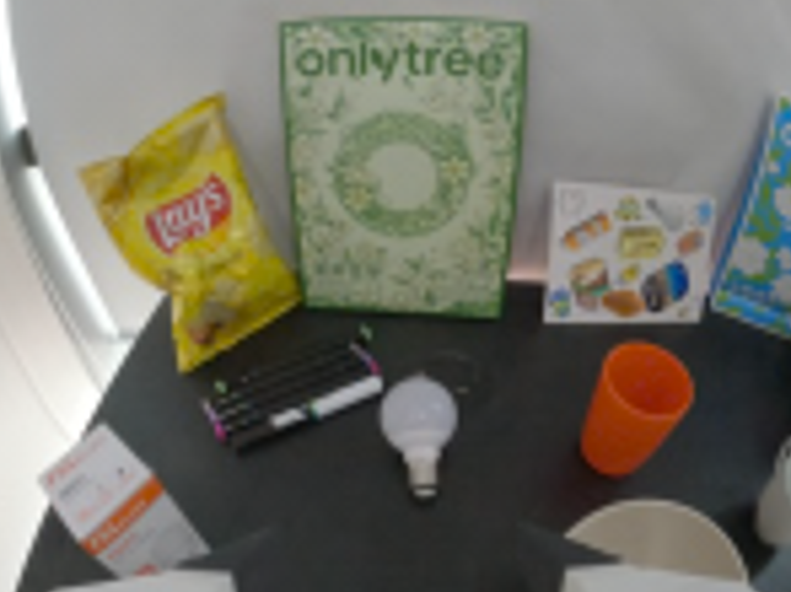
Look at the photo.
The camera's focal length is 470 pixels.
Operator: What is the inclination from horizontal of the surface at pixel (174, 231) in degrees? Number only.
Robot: 50
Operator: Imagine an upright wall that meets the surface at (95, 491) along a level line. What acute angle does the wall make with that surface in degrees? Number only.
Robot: 87
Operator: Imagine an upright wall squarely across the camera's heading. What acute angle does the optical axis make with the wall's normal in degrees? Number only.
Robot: 39
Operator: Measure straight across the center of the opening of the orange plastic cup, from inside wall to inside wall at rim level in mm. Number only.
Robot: 69
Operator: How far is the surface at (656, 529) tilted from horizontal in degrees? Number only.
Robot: 68
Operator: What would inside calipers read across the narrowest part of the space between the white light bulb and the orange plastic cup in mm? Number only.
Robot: 97
